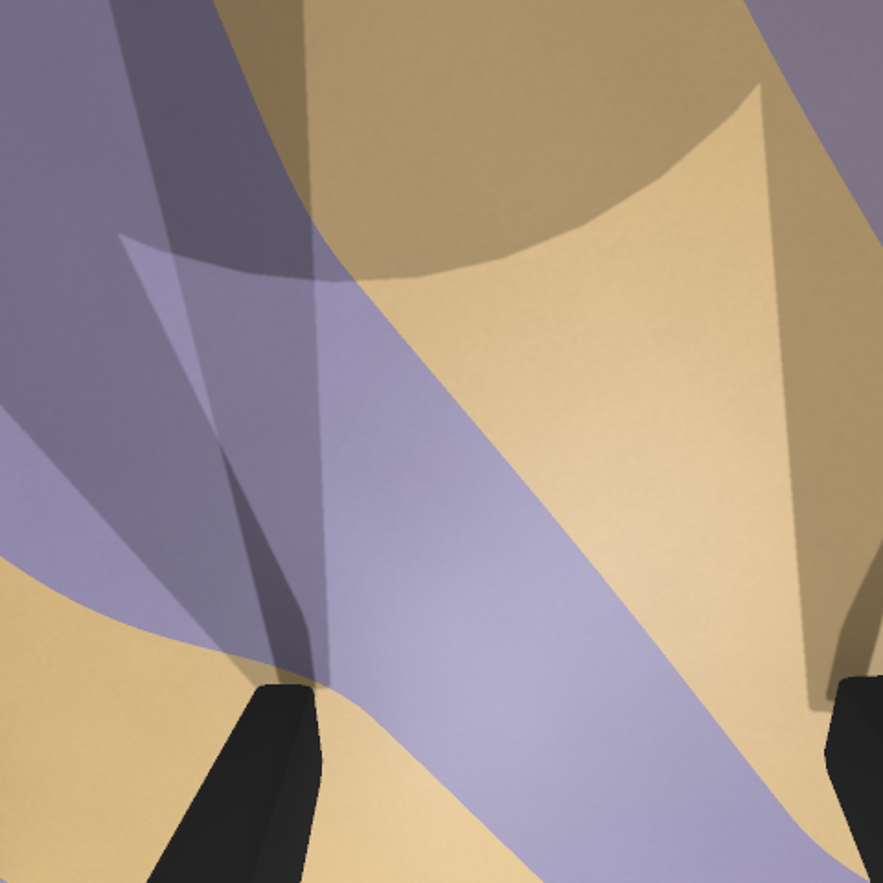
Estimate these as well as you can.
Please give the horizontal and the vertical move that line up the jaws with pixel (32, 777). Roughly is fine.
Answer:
0.08m left; 0.02m down
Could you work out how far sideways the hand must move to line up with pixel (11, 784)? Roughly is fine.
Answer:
0.08m left
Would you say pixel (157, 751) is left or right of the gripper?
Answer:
left
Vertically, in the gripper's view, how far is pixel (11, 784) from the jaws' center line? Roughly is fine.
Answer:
0.02m down
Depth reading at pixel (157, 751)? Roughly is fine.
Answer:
approximately 0.12m
